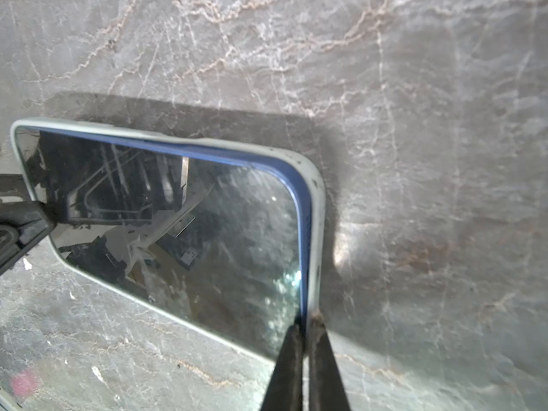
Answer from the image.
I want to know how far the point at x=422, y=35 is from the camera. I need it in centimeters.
Maybe 6.4 centimeters.
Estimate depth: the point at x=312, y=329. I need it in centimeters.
I'd estimate 9.1 centimeters.
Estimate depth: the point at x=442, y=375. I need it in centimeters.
I'd say 9.0 centimeters.
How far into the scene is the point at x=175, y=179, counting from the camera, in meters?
Its depth is about 0.102 meters.
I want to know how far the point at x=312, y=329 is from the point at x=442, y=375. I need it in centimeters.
~4.3 centimeters
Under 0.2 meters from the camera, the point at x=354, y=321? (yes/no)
Yes
